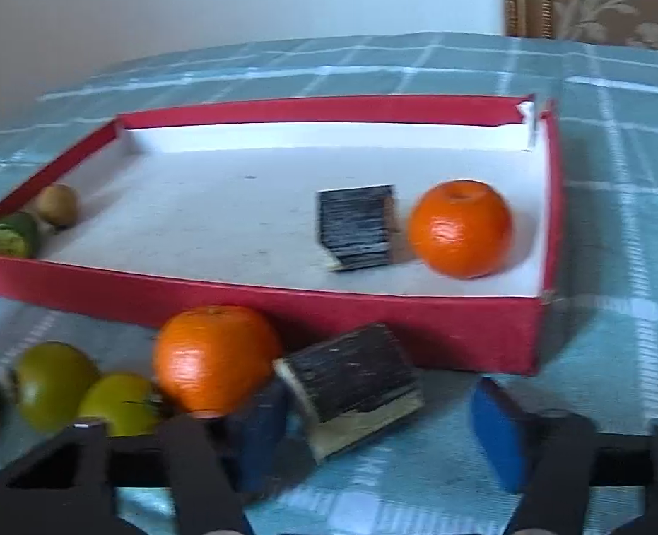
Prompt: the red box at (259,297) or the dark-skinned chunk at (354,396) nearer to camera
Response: The dark-skinned chunk.

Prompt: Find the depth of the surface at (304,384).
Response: 5.7in.

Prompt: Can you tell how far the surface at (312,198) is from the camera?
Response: 11.5in.

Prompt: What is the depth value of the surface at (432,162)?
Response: 11.9in.

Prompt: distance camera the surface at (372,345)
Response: 6.2in.

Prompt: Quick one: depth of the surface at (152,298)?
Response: 7.9in.

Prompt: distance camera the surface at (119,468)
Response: 3.3in.

